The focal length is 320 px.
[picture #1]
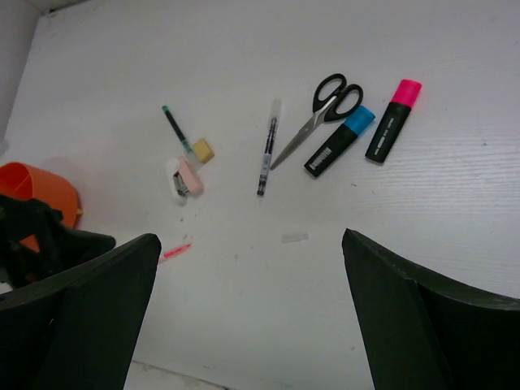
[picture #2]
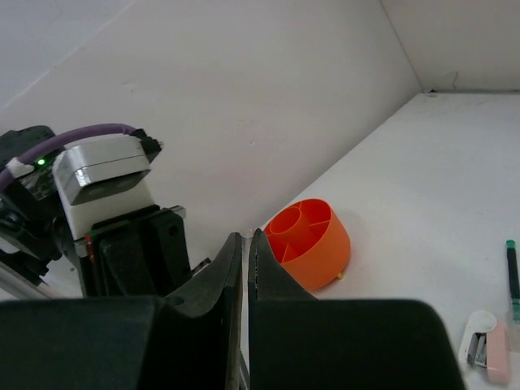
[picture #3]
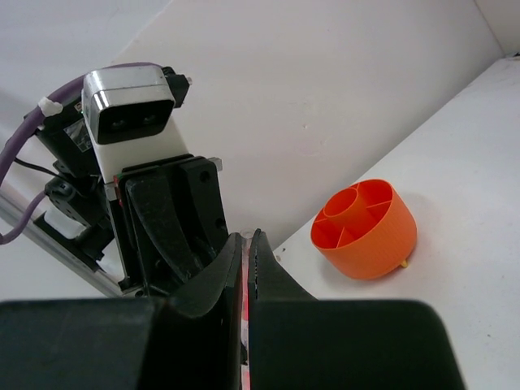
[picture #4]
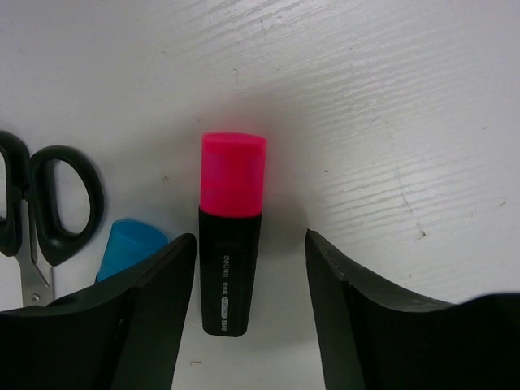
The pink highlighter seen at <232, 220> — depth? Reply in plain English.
That's 13.0 cm.
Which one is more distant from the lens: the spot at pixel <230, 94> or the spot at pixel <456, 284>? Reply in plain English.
The farther one is the spot at pixel <456, 284>.
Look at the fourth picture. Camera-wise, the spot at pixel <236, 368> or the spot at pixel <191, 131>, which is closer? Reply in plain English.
The closer one is the spot at pixel <191, 131>.
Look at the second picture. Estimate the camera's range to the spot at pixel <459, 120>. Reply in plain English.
It's about 64.5 cm away.
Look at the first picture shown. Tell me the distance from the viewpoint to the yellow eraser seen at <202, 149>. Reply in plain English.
About 47.9 cm from the camera.
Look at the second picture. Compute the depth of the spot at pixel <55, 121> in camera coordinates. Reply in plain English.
That's 65.7 cm.
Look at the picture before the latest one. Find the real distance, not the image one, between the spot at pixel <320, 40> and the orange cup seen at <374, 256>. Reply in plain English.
My estimate is 49.0 cm.
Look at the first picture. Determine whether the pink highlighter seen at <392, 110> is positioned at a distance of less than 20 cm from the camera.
no
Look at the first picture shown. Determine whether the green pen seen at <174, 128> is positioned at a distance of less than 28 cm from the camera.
no
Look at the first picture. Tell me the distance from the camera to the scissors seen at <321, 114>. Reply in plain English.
Approximately 42.7 cm.
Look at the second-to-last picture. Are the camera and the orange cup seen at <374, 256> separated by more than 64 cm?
no
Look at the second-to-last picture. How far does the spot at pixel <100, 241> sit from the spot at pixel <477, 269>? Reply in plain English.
roughly 53.2 cm
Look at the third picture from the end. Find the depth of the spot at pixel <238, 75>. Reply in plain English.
About 72.7 cm from the camera.
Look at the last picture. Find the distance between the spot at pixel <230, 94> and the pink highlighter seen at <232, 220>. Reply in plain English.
About 5.1 cm.
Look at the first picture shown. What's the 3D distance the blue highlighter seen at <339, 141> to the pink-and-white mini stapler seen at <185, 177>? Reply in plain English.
22.1 cm
